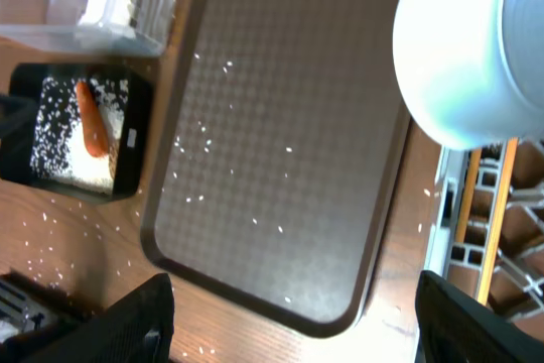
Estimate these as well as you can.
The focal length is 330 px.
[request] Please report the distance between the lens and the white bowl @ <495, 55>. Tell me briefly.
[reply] I'd say 151 mm.
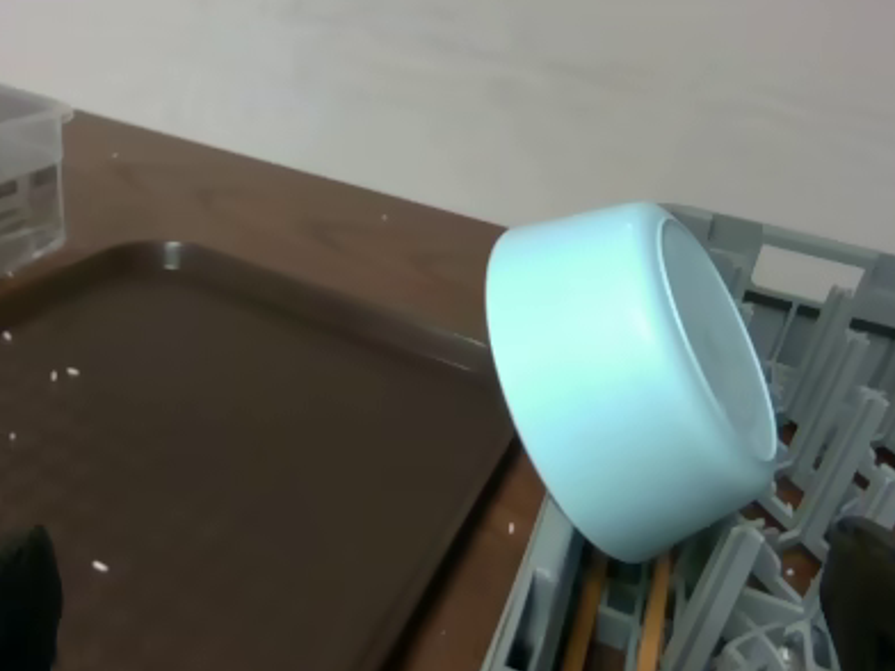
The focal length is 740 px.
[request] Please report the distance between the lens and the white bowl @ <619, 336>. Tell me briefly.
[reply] I'd say 202 mm.
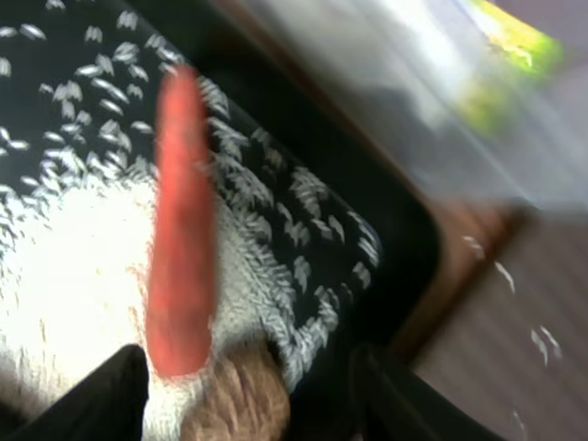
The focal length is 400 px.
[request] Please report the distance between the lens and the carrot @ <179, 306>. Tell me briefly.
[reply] I'd say 161 mm.
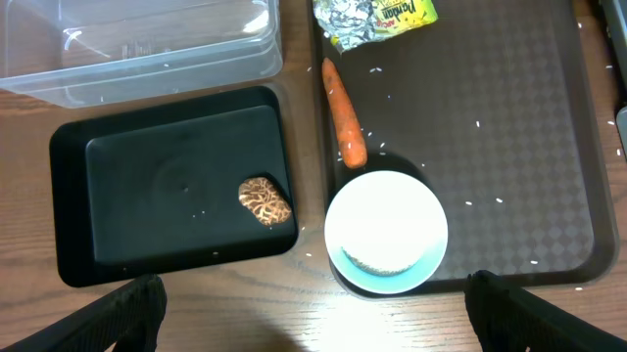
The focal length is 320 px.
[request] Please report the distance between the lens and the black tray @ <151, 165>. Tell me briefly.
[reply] I'd say 389 mm.
